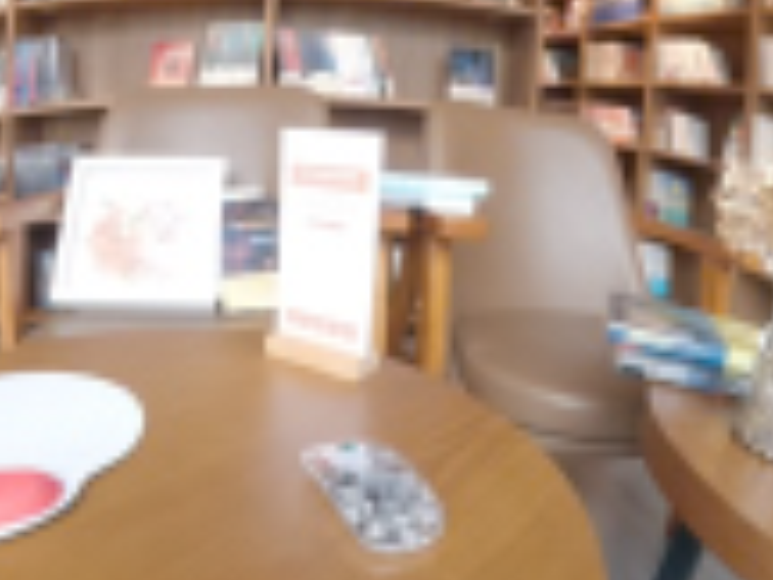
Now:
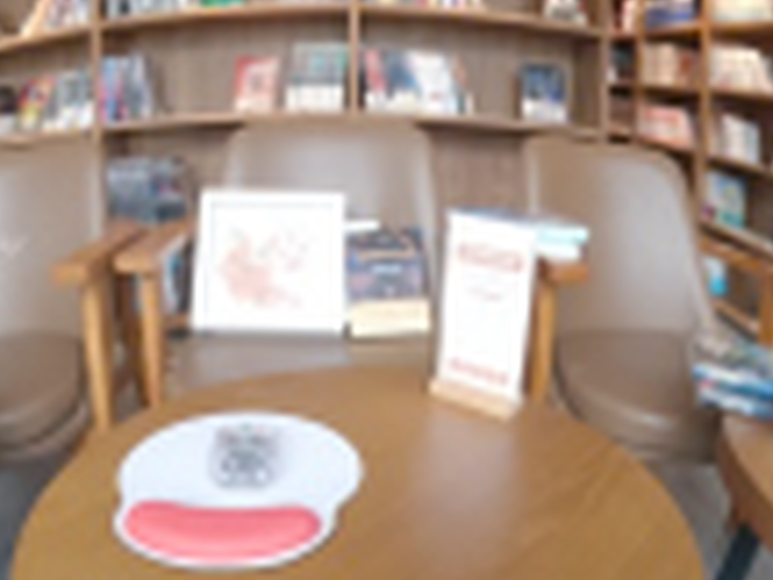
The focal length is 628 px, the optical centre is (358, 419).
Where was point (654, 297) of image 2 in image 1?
[578, 276]
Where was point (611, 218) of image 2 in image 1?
[529, 189]
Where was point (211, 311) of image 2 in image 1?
[75, 285]
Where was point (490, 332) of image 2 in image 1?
[331, 273]
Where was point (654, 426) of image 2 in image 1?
[566, 407]
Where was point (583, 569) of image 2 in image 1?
[415, 569]
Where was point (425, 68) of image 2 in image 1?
[345, 49]
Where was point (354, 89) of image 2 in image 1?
[267, 69]
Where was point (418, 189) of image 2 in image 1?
hidden
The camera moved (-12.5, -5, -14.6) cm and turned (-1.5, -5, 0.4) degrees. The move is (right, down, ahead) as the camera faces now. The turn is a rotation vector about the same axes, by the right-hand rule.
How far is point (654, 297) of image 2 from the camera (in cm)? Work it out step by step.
Match in image 1: (578, 276)
Lens distortion: too large to triangulate
Depth ≈ 130.6 cm
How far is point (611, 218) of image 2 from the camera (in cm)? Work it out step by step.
Match in image 1: (529, 189)
Lens distortion: too large to triangulate
Depth ≈ 127.3 cm
